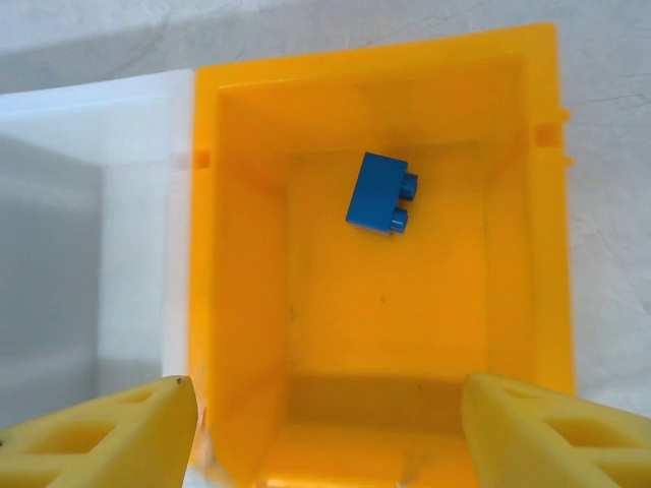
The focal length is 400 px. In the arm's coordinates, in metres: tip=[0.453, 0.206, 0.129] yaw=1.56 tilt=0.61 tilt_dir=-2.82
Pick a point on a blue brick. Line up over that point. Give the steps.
Blue brick: pixel (385, 182)
Spot straight below the gripper: (375, 339)
Gap right in the image ≈ 0.009 m
Gap up in the image ≈ 0.070 m
Image right, in the arm's axes = (cos(yaw), sin(yaw)) = (cos(1.56), sin(1.56)) = (0.011, 1.000)
Image up, in the arm's axes = (-sin(yaw), cos(yaw)) = (-1.000, 0.011)
Move = gap right * image right + gap up * image up = 0.009 * (0.011, 1.000) + 0.070 * (-1.000, 0.011) = (-0.070, 0.010) m
Goal = tip + move = (0.453, 0.206) + (-0.070, 0.010) = (0.383, 0.216) m
Distance to move = sqrt((-0.070)^2 + 0.010^2) = 0.071 m
Already lined up (within 0.02 m)? 0.071 >= 0.02, so no
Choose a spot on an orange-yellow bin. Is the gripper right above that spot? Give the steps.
Orange-yellow bin: pixel (338, 334)
Spot straight below the gripper: (375, 339)
Gap right in the image ≈ -0.019 m
Gap up in the image ≈ 0.003 m
Image right, in the arm's axes = (cos(yaw), sin(yaw)) = (cos(1.56), sin(1.56)) = (0.011, 1.000)
Image up, in the arm's axes = (-sin(yaw), cos(yaw)) = (-1.000, 0.011)
Move = gap right * image right + gap up * image up = -0.019 * (0.011, 1.000) + 0.003 * (-1.000, 0.011) = (-0.003, -0.019) m
Goal = tip + move = (0.453, 0.206) + (-0.003, -0.019) = (0.450, 0.187) m
Distance to move = sqrt((-0.003)^2 + (-0.019)^2) = 0.019 m
Lined up (within 0.02 m)? 0.019 < 0.02, so yes
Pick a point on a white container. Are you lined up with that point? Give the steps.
White container: pixel (96, 155)
Spot straight below the gripper: (375, 339)
Gap right in the image ≈ -0.150 m
Gap up in the image ≈ 0.101 m
Image right, in the arm's axes = (cos(yaw), sin(yaw)) = (cos(1.56), sin(1.56)) = (0.011, 1.000)
Image up, in the arm's axes = (-sin(yaw), cos(yaw)) = (-1.000, 0.011)
Move = gap right * image right + gap up * image up = -0.150 * (0.011, 1.000) + 0.101 * (-1.000, 0.011) = (-0.103, -0.149) m
Goal = tip + move = (0.453, 0.206) + (-0.103, -0.149) = (0.350, 0.057) m
Distance to move = sqrt((-0.103)^2 + (-0.149)^2) = 0.181 m
Lined up (within 0.02 m)? 0.181 >= 0.02, so no
